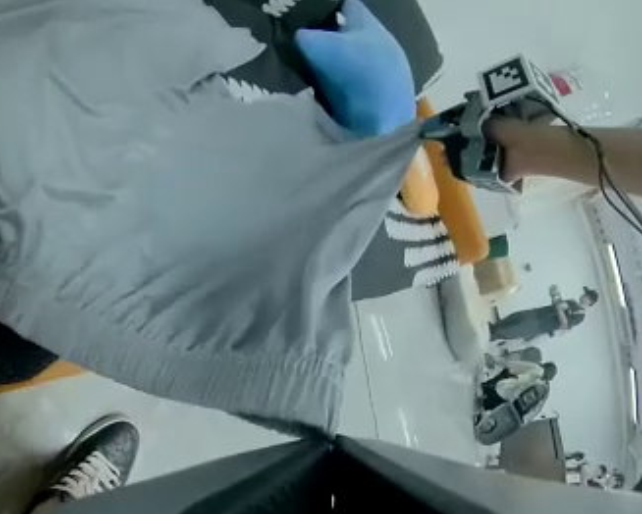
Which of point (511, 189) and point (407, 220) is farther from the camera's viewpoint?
point (407, 220)

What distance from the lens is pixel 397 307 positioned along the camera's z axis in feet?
5.301

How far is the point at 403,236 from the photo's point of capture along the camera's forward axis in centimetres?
71.2

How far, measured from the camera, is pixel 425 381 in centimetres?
165.7

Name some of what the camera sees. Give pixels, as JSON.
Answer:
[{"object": "gathered hem", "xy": [273, 375]}]

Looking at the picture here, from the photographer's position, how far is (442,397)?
183.4cm

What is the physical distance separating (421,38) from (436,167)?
40.2 cm

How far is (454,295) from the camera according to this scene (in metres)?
2.329

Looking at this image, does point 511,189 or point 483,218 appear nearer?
point 511,189

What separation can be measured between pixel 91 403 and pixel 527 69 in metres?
0.808

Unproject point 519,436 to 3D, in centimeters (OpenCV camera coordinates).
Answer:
(211.9, 187.5, 243.5)

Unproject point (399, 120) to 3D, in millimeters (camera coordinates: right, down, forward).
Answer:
(156, -280, 573)

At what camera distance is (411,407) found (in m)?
1.408

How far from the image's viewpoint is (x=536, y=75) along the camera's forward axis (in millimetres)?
280

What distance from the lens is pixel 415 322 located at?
1.782m

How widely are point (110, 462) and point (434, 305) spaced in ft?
7.384

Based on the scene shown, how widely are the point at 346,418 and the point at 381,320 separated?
0.562 metres
